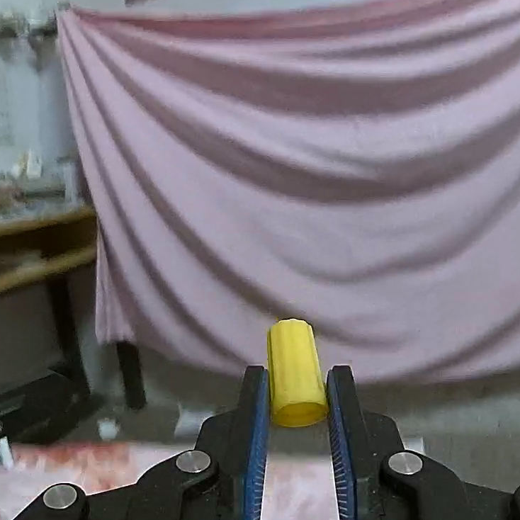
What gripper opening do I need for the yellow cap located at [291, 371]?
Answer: About 0.6 inches across.
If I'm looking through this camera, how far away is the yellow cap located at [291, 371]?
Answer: Approximately 4.5 inches.
